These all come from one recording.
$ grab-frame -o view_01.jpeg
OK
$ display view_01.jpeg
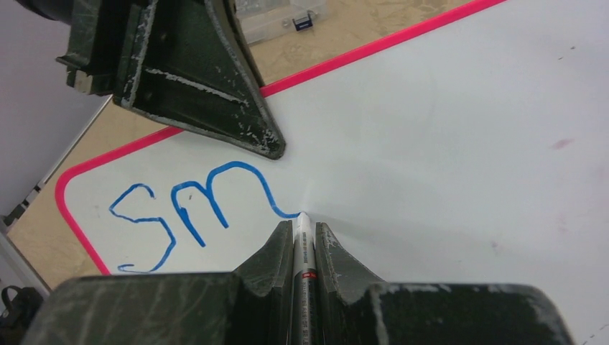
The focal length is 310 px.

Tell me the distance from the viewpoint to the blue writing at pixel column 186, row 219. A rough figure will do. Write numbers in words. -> two hundred millimetres
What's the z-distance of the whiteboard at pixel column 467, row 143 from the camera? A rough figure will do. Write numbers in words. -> one hundred seventy-nine millimetres
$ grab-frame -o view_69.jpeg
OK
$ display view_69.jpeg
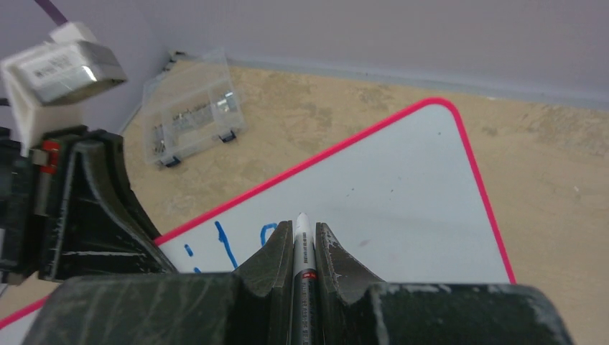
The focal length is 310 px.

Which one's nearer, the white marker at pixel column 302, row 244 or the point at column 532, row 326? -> the point at column 532, row 326
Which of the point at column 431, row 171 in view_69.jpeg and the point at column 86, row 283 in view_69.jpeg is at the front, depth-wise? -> the point at column 86, row 283 in view_69.jpeg
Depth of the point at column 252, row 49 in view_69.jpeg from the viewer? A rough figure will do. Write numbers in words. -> six hundred ninety millimetres
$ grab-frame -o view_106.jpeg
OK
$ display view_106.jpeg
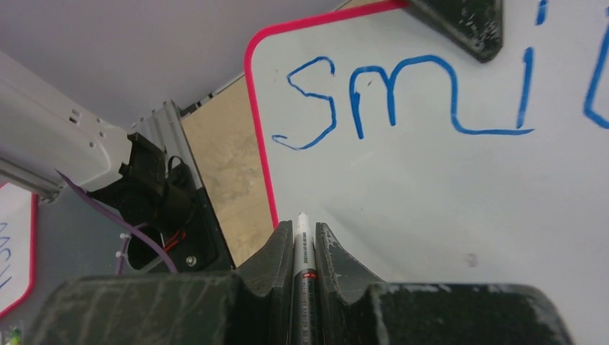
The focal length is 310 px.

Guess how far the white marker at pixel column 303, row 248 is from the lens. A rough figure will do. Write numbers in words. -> one hundred nineteen millimetres
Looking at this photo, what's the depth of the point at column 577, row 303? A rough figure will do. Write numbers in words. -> one hundred eighty-four millimetres
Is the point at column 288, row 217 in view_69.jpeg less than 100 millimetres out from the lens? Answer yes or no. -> no
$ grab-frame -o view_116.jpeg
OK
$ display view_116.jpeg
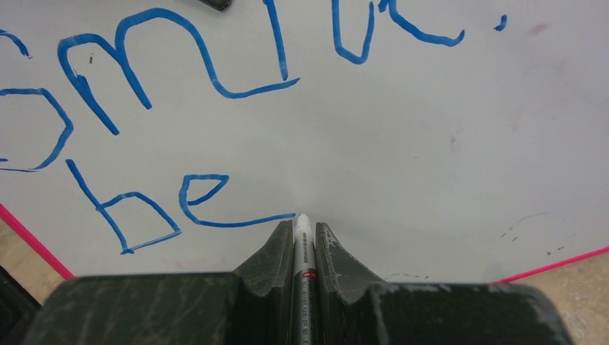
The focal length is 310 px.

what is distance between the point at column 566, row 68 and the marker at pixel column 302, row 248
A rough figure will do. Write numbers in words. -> one hundred seventy-four millimetres
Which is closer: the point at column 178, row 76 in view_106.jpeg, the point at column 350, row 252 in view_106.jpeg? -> the point at column 350, row 252 in view_106.jpeg
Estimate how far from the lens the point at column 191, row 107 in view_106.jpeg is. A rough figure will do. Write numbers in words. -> six hundred forty-five millimetres
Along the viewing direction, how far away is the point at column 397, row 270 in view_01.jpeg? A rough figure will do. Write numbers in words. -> two hundred nine millimetres
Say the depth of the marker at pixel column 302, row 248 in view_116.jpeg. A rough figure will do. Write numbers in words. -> one hundred twenty-two millimetres
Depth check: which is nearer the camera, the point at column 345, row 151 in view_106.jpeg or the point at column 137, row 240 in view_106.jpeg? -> the point at column 345, row 151 in view_106.jpeg
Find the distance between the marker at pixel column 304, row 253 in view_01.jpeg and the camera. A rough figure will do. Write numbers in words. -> one hundred seventeen millimetres
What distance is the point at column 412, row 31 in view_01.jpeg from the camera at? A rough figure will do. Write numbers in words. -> one hundred fifty-seven millimetres
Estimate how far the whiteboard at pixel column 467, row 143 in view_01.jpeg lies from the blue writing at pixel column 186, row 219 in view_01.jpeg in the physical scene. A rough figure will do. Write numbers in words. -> one hundred seventy-eight millimetres
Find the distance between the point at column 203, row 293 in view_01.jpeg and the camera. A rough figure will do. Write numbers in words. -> thirty-four millimetres
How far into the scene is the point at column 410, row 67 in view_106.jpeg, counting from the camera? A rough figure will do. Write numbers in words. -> one hundred seventy-eight millimetres
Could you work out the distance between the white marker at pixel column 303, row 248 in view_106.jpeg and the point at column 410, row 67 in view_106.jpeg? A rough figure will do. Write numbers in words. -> one hundred twenty-three millimetres
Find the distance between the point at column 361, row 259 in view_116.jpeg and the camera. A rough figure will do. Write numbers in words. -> two hundred twenty millimetres
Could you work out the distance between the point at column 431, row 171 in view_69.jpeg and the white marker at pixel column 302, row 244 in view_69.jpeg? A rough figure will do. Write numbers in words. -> one hundred seventy-five millimetres
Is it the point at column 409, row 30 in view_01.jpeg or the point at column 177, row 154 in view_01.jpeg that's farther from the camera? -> the point at column 177, row 154 in view_01.jpeg
